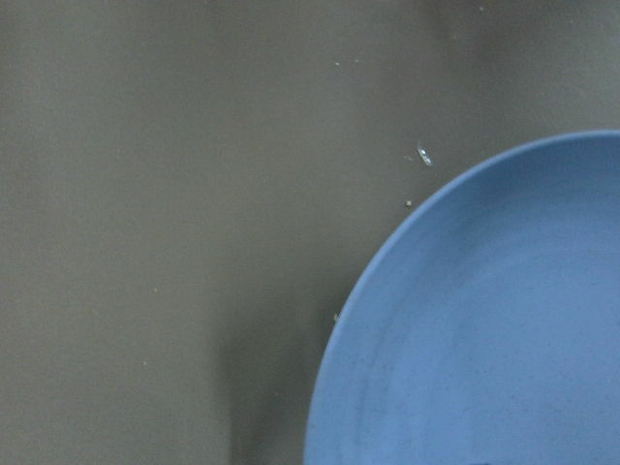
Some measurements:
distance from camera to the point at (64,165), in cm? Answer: 16.7 centimeters
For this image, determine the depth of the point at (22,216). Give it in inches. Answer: 6.4 inches
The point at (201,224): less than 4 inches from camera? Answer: No
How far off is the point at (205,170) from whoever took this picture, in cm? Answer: 17.2 centimeters
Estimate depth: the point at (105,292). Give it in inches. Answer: 6.4 inches
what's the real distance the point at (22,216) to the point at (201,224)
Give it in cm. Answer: 6.4 centimeters
